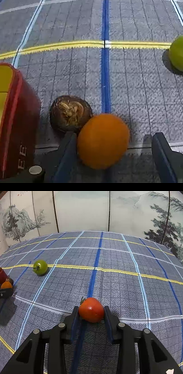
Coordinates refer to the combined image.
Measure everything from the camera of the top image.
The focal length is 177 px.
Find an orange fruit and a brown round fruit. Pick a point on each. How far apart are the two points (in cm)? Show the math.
Orange fruit: pixel (103, 141), depth ≈ 10.9 cm
Brown round fruit: pixel (70, 113), depth ≈ 12.8 cm
Difference across the image ≈ 2.9 cm
Depth difference = 12.8 − 10.9 = 1.9 cm
Distance = √(difference across the image² + depth difference²) = √(2.9² + 1.9²) = 3.5 cm
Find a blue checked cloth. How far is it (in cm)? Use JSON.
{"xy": [142, 18], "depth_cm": 21.5}
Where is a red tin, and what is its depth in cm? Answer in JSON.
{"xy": [18, 125], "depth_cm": 10.8}
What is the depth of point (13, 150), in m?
0.098
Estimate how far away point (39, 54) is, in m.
0.184
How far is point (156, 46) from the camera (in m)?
0.188
